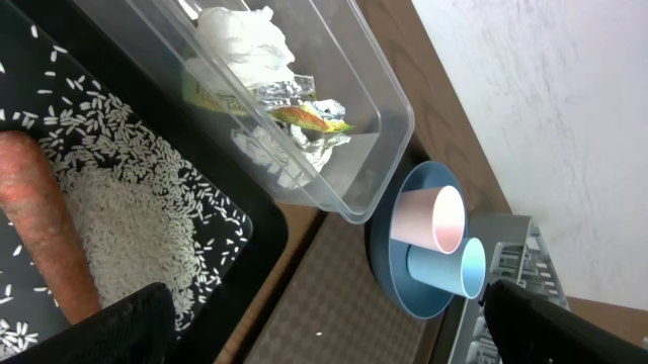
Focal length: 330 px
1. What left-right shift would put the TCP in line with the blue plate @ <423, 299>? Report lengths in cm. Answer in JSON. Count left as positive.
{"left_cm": -13.2}
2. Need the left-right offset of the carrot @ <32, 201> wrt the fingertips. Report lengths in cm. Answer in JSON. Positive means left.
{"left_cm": 15.6}
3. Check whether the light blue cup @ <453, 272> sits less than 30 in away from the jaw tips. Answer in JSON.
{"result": true}
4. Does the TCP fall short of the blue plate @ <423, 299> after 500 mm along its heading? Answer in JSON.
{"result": false}
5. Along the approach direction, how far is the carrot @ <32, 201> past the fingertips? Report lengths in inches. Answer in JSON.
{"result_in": 3.2}
